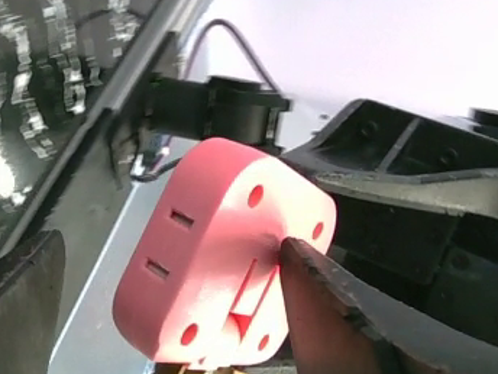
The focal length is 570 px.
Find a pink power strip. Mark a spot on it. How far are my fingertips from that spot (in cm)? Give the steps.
Where the fingertips would meet: pixel (171, 242), depth ≈ 14.9 cm
Pink power strip: pixel (197, 302), depth ≈ 14.0 cm
Ahead = object depth - fingertip depth = 14.0 - 14.9 = -0.9 cm
Right of the fingertips ≈ 0.7 cm
Down from the fingertips ≈ 1.4 cm
Total distance = sqrt(ahead^2 + right^2 + down^2) = sqrt((-0.9)^2 + 0.7^2 + 1.4^2) = 1.8 cm
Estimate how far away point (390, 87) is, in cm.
86.7
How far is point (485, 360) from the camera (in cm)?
6.9
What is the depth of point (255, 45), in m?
0.898
